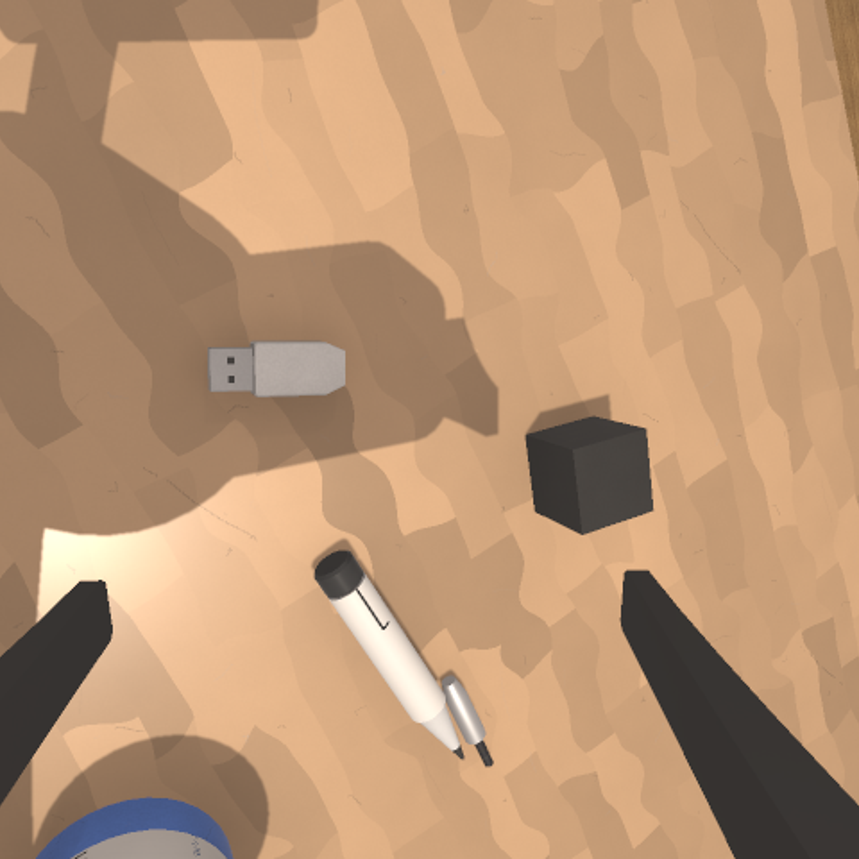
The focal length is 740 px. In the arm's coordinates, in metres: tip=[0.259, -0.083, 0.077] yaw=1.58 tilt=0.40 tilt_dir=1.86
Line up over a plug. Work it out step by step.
Plug: pixel (278, 369)
Spot straight below the gripper: (286, 510)
Offset right in the picture ≈ -0.003 m
Offset up in the picture ≈ 0.044 m
Picture right, in the arm's axes = (cos(yaw), sin(yaw)) = (cos(1.58), sin(1.58)) = (-0.009, 1.000)
Picture up, in the arm's axes = (-sin(yaw), cos(yaw)) = (-1.000, -0.009)
Move = offset right · picture right + offset up · picture up = -0.003 · (-0.009, 1.000) + 0.044 · (-1.000, -0.009) = (-0.044, -0.003) m
New position = tip + move = (0.259, -0.083) + (-0.044, -0.003) = (0.215, -0.086) m
Distance to move = √((-0.044)² + (-0.003)²) = 0.044 m
Lined up before moving (within 0.02 m)? 0.044 ≥ 0.02, so no
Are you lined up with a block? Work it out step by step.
Block: pixel (589, 473)
Spot straight below the gripper: (286, 510)
Offset right in the picture ≈ 0.090 m
Offset up in the picture ≈ 0.008 m
Picture right, in the arm's axes = (cos(yaw), sin(yaw)) = (cos(1.58), sin(1.58)) = (-0.009, 1.000)
Picture up, in the arm's axes = (-sin(yaw), cos(yaw)) = (-1.000, -0.009)
Move = offset right · picture right + offset up · picture up = 0.090 · (-0.009, 1.000) + 0.008 · (-1.000, -0.009) = (-0.009, 0.090) m
New position = tip + move = (0.259, -0.083) + (-0.009, 0.090) = (0.250, 0.007) m
Distance to move = √((-0.009)² + 0.090²) = 0.090 m
Lined up (within 0.02 m)? 0.090 ≥ 0.02, so no
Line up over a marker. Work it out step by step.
Marker: pixel (385, 645)
Spot straight below the gripper: (286, 510)
Offset right in the picture ≈ 0.027 m
Offset up in the picture ≈ -0.043 m
Picture right, in the arm's axes = (cos(yaw), sin(yaw)) = (cos(1.58), sin(1.58)) = (-0.009, 1.000)
Picture up, in the arm's axes = (-sin(yaw), cos(yaw)) = (-1.000, -0.009)
Move = offset right · picture right + offset up · picture up = 0.027 · (-0.009, 1.000) + (-0.043) · (-1.000, -0.009) = (0.043, 0.027) m
New position = tip + move = (0.259, -0.083) + (0.043, 0.027) = (0.302, -0.056) m
Distance to move = √(0.043² + 0.027²) = 0.051 m
Lined up before moving (within 0.02 m)? 0.051 ≥ 0.02, so no
